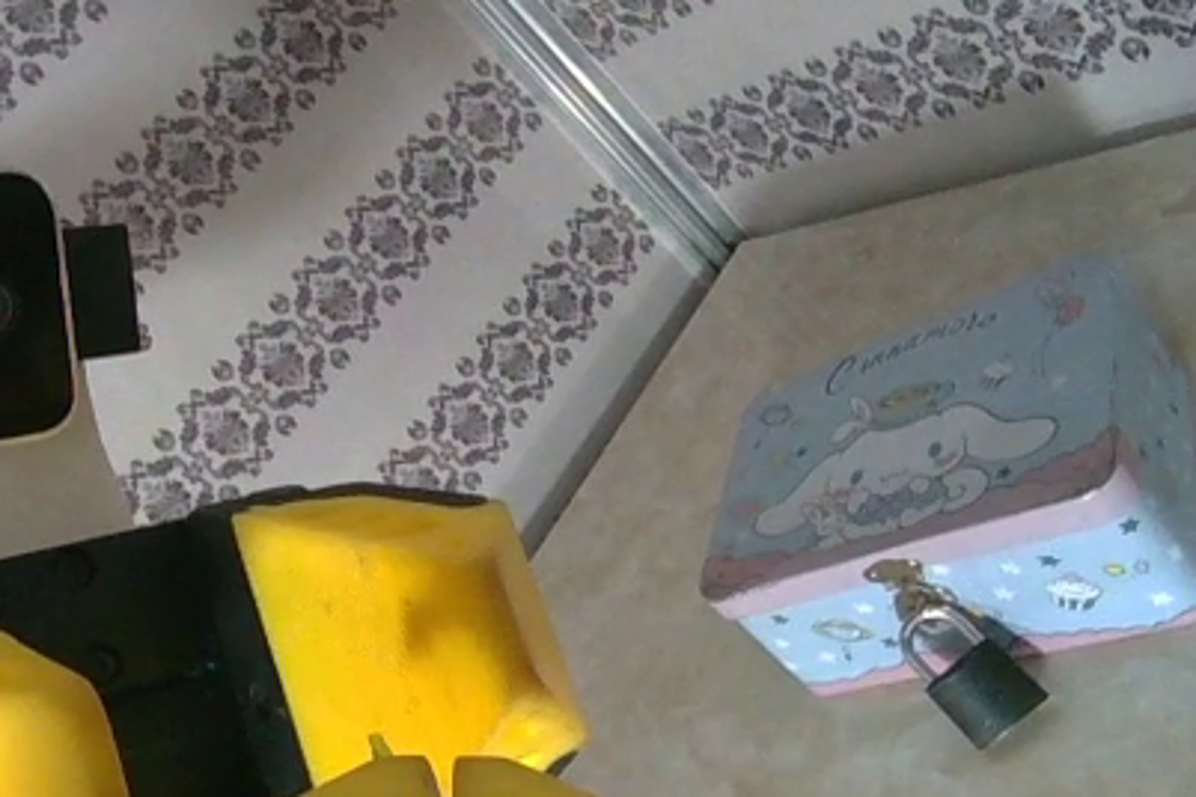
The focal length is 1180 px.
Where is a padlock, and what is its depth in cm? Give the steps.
Position in the image: (986, 694)
Edge pixels: (934, 701), (991, 644)
Span in the image = √((991 - 934)² + (701 - 644)²) = 81 px
Physical span ≈ 2.9 cm
Depth = focal length × physical span / span in the image = 1180 × 2.9 / 81 = 42.2 cm
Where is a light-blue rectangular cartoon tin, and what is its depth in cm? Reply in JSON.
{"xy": [1007, 444], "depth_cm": 41.7}
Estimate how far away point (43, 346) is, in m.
0.180
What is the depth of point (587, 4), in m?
0.823
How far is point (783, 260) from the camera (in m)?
0.818
